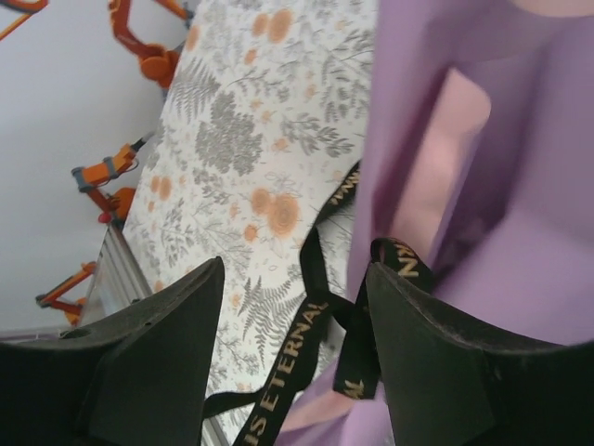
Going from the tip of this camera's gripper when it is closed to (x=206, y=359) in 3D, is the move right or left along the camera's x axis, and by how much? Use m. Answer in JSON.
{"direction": "left", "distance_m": 0.029}

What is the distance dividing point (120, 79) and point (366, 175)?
0.56 meters

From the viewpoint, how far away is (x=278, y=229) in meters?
0.39

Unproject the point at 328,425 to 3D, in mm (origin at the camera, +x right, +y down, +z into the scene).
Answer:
(20, 140, 250)

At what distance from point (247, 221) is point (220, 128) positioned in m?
0.14

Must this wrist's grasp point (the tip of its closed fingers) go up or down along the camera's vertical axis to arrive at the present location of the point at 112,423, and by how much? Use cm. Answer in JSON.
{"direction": "down", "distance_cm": 1.7}

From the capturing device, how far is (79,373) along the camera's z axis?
5.2 centimetres

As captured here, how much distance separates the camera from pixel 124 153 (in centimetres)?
69.2

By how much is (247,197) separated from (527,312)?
0.31 meters

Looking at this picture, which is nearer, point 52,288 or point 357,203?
point 357,203

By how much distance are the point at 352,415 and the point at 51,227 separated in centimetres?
68.1

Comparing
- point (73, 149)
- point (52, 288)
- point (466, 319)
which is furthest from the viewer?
point (52, 288)

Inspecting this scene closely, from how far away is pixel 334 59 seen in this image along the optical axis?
355mm

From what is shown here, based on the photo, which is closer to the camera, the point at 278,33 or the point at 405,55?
the point at 405,55

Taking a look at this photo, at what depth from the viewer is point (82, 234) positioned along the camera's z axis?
73.0cm

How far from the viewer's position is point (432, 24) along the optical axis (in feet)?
0.69

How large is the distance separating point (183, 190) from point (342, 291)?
1.058 ft

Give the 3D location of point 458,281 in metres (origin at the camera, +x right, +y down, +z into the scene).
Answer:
(0.091, 0.034, 0.208)

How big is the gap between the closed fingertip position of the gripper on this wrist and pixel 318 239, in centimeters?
19.9

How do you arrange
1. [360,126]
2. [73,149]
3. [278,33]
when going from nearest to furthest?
[360,126] < [278,33] < [73,149]

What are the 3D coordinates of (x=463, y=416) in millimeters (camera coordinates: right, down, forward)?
(30, 35, 65)

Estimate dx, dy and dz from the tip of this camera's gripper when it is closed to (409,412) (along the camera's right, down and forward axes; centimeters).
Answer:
(3.0, 2.9, -5.7)

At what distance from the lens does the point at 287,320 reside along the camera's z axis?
0.37 meters

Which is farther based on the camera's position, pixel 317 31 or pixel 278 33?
pixel 278 33

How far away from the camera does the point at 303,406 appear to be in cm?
25.2

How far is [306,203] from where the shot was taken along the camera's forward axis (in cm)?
36.3

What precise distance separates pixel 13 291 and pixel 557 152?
883 mm
